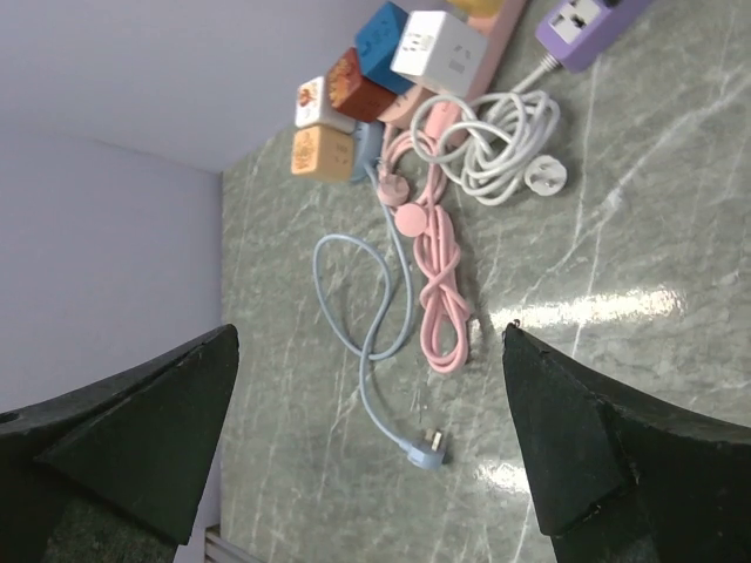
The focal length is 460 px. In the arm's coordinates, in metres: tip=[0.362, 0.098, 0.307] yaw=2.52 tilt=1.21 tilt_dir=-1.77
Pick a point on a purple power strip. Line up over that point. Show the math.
Purple power strip: at (577, 29)
Going straight down, the gripper lands at: (666, 342)
Offset right in the image ≈ -0.036 m
Offset up in the image ≈ 0.262 m
Image right, in the arm's axes = (cos(yaw), sin(yaw)) = (cos(2.52), sin(2.52)) = (-0.813, 0.582)
Image up, in the arm's axes = (-sin(yaw), cos(yaw)) = (-0.582, -0.813)
Move = offset right * image right + offset up * image up = -0.036 * (-0.813, 0.582) + 0.262 * (-0.582, -0.813) = (-0.123, -0.234) m
Target = tip + move = (0.362, 0.098) + (-0.123, -0.234) = (0.239, -0.136) m
Length of the move = sqrt((-0.123)^2 + (-0.234)^2) = 0.264 m
Lined up before moving (within 0.02 m)? 0.264 >= 0.02, so no
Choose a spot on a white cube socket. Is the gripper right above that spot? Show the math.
White cube socket: at (439, 55)
Going straight down, the gripper lands at: (666, 342)
Offset right in the image ≈ -0.140 m
Offset up in the image ≈ 0.263 m
Image right, in the arm's axes = (cos(yaw), sin(yaw)) = (cos(2.52), sin(2.52)) = (-0.813, 0.582)
Image up, in the arm's axes = (-sin(yaw), cos(yaw)) = (-0.582, -0.813)
Move = offset right * image right + offset up * image up = -0.140 * (-0.813, 0.582) + 0.263 * (-0.582, -0.813) = (-0.039, -0.295) m
Target = tip + move = (0.362, 0.098) + (-0.039, -0.295) = (0.323, -0.197) m
Length of the move = sqrt((-0.039)^2 + (-0.295)^2) = 0.298 m
Lined up (within 0.02 m)? 0.298 >= 0.02, so no
